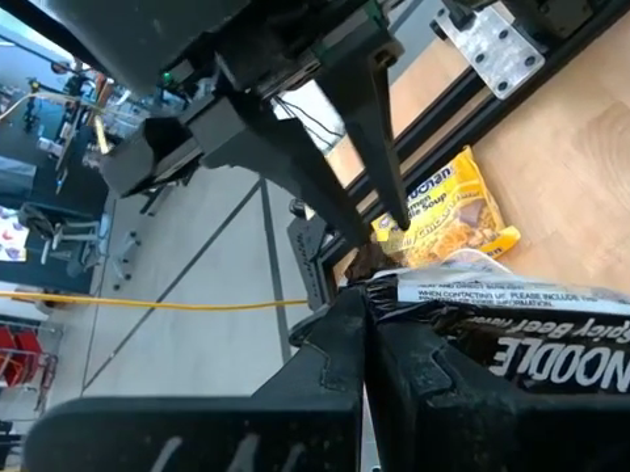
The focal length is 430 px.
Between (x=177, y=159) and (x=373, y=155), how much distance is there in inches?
3.38

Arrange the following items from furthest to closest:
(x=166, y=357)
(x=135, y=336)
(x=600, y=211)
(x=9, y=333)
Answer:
1. (x=9, y=333)
2. (x=135, y=336)
3. (x=166, y=357)
4. (x=600, y=211)

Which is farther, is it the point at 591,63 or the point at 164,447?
the point at 591,63

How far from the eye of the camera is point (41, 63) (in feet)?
12.71

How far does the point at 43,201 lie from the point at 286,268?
292.0 centimetres

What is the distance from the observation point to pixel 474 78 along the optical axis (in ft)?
1.41

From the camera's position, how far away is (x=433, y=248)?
1.274 feet

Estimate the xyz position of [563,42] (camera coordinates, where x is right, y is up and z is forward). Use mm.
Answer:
(217, 169, 362)

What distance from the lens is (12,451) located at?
84.03 inches

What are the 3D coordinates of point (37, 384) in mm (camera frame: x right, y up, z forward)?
(-3151, -1693, 4862)

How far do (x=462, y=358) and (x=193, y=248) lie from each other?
3246mm

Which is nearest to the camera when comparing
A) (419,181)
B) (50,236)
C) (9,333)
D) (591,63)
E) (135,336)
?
(591,63)

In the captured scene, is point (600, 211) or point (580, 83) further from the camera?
point (580, 83)

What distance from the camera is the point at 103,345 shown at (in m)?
4.23

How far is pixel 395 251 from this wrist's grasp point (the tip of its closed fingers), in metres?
0.32

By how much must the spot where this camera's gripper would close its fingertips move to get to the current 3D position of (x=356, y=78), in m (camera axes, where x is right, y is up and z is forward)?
(0.002, 0.077, 0.043)

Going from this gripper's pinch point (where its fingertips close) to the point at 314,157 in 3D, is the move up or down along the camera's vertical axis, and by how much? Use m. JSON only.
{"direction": "up", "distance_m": 0.054}

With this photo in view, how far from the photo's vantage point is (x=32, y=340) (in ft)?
16.58

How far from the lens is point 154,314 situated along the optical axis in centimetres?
341.7

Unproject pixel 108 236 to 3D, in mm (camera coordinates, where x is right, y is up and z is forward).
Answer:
(-2183, -7, 4544)

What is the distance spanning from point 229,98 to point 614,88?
325 mm

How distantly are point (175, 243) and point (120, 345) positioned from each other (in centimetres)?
113.8

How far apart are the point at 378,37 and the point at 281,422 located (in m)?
0.14

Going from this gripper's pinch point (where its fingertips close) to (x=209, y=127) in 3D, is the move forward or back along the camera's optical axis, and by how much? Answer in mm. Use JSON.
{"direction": "forward", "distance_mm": 56}

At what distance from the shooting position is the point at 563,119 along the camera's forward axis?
356 mm

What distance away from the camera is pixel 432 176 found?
0.43m

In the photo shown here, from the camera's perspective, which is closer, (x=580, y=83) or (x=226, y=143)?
(x=226, y=143)
